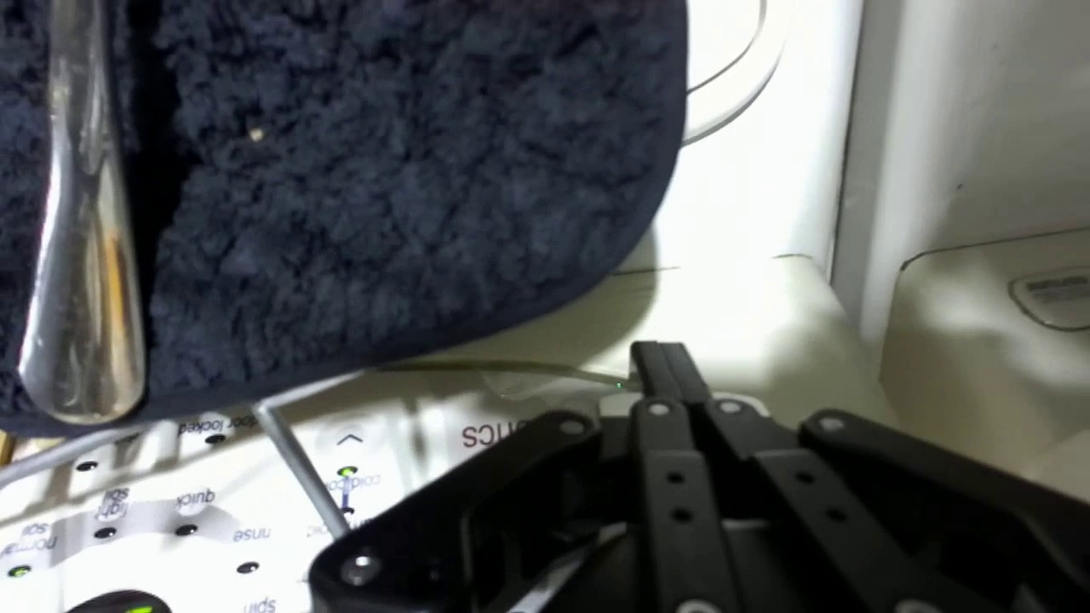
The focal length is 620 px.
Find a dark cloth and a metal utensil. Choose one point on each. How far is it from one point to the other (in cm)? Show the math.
Dark cloth: pixel (408, 188), depth: about 10.2 cm
Metal utensil: pixel (84, 340), depth: about 10.7 cm
Offset in the image plane: about 6.2 cm
Depth offset = 10.7 - 10.2 = 0.5 cm
Distance = sqrt(offset in the image plane^2 + depth offset^2) = sqrt(6.2^2 + 0.5^2) = 6.2 cm
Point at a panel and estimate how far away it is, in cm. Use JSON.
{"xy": [213, 546], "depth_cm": 17.3}
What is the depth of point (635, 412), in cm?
12.8
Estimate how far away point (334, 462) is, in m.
0.19
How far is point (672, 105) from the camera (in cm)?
9.5
